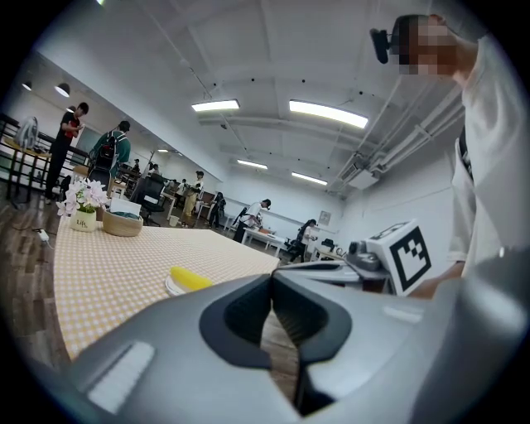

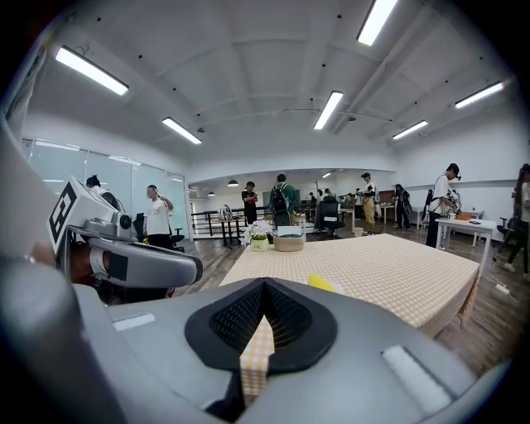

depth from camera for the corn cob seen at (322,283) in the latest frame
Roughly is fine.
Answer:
0.3 meters
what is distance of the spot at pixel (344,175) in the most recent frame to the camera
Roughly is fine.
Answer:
5.4 meters
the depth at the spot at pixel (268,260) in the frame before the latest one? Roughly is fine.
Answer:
1.0 meters
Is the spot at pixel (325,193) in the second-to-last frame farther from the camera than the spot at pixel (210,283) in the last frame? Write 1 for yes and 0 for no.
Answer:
1
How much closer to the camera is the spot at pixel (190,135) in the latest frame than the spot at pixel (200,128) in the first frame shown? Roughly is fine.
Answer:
1.3 meters
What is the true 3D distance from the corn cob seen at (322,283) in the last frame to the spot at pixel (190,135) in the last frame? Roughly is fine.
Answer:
3.4 meters
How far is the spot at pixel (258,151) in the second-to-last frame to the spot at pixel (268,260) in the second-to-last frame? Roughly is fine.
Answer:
4.5 meters
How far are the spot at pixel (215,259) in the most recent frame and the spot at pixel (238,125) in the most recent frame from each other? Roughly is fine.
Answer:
3.8 meters
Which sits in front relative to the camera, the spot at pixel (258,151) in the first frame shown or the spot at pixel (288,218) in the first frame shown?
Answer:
The spot at pixel (258,151) in the first frame shown
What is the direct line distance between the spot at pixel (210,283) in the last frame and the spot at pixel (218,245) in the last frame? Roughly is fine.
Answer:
1.8 meters
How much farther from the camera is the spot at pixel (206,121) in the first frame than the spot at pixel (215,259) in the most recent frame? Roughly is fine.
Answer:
1.0 meters
